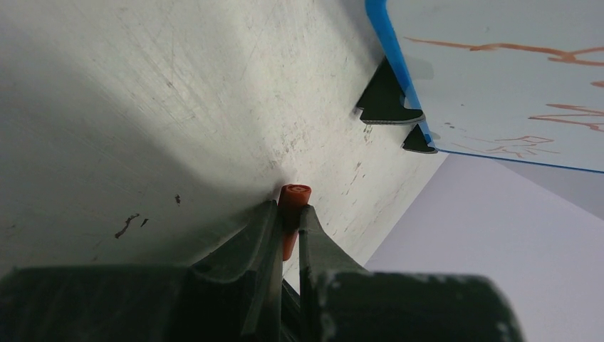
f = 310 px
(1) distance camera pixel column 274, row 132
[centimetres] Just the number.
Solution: 11.7
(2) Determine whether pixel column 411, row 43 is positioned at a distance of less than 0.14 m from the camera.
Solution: yes
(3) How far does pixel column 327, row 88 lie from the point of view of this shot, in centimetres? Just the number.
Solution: 12.8
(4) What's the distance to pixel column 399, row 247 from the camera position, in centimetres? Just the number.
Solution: 85.0
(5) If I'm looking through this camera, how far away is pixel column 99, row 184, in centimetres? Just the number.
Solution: 7.2
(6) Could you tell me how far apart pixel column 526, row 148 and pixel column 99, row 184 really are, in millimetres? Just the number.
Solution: 265
